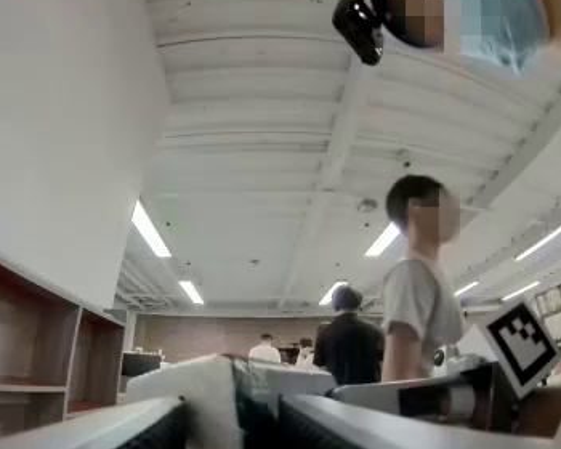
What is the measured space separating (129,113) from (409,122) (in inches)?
79.81

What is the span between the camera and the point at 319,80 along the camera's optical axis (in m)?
1.691

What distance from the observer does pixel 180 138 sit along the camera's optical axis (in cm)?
193.6

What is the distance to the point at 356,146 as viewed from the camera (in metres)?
2.164

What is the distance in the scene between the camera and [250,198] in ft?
8.616

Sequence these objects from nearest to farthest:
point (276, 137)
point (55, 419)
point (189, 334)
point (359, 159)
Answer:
point (55, 419), point (276, 137), point (359, 159), point (189, 334)

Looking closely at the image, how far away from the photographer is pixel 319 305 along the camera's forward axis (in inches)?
194.13

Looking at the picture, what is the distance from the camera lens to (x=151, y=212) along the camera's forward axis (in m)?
2.606

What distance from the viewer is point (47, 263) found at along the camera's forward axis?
18.27 inches

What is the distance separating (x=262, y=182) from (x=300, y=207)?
596 mm

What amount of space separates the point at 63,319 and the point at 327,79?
198.3 centimetres

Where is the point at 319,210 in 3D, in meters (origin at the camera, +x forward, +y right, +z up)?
(2.645, 0.417, 0.148)

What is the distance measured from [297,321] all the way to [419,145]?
403.8cm

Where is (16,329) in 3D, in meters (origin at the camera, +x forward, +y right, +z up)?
(0.318, -0.605, -0.211)

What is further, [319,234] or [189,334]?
[189,334]

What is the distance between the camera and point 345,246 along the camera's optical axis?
347.2 centimetres

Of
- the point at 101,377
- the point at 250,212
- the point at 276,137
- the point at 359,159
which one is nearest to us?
the point at 101,377

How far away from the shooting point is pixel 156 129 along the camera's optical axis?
1370mm

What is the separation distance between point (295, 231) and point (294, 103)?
5.612 ft

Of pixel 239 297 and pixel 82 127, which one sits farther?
pixel 239 297

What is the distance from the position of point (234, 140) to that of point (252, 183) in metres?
0.532

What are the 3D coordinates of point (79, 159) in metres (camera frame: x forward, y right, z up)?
(0.641, -0.642, 0.252)

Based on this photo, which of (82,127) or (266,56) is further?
(266,56)
